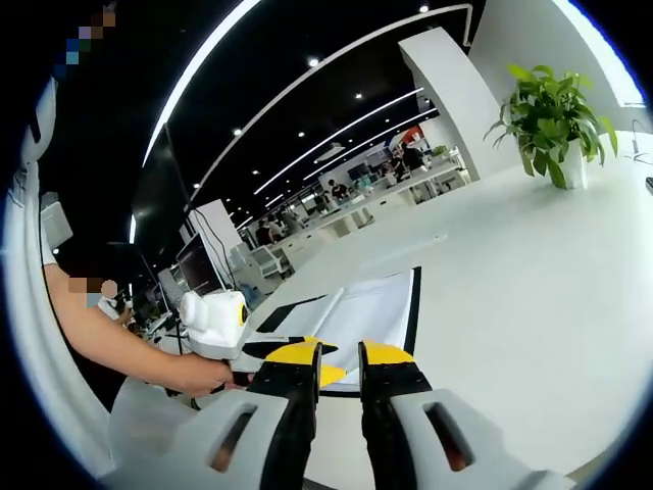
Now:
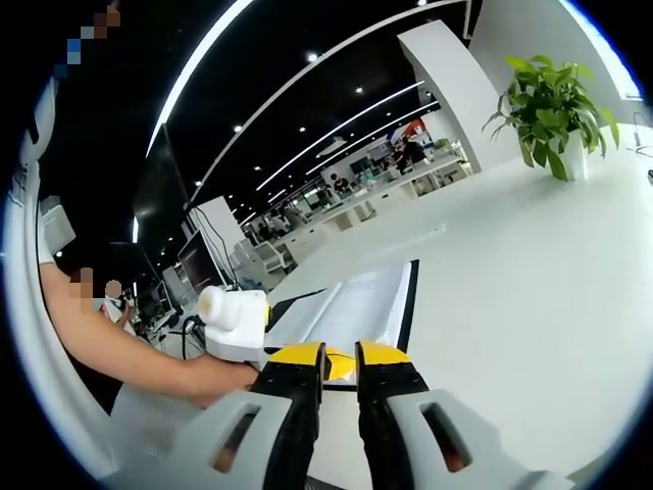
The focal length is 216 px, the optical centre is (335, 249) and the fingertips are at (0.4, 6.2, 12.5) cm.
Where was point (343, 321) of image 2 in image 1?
[347, 326]
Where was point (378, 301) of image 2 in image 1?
[382, 308]
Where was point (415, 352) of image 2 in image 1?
[421, 357]
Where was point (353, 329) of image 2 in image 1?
[358, 334]
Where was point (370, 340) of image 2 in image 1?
[373, 340]
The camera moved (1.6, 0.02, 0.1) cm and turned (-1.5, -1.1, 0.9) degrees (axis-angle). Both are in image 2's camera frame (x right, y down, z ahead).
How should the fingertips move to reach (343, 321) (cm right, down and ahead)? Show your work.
Same point in image 1: (347, 326)
Lens distortion: small
Without the rotation = (347, 326) rotated by (1.5, 1.1, -0.9) degrees = (352, 320)
Shift in x = 352 − 343 = 9 px, too small to triangulate
Estimated depth ≈ 37.2 cm
Right of the camera ≈ 1.3 cm
Down from the camera ≈ 12.8 cm
From the fingertips = (right, down, depth) − fingertips = (1.3, 12.8, 37.2) − (0.4, 6.2, 12.5) = (0.9, 6.6, 24.7) cm
Between the fingers? no
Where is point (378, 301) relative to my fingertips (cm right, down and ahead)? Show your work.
Same point in image 1: (382, 308)
Lens distortion: small
Without the rotation = (382, 308) rotated by (1.5, 1.1, -0.9) degrees = (387, 301)
Shift in x = 387 − 378 = 9 px, too small to triangulate
Estimated depth ≈ 37.9 cm
Right of the camera ≈ 7.6 cm
Down from the camera ≈ 9.5 cm
From the fingertips = (right, down, depth) − fingertips = (7.6, 9.5, 37.9) − (0.4, 6.2, 12.5) = (7.2, 3.3, 25.4) cm
Between the fingers? no
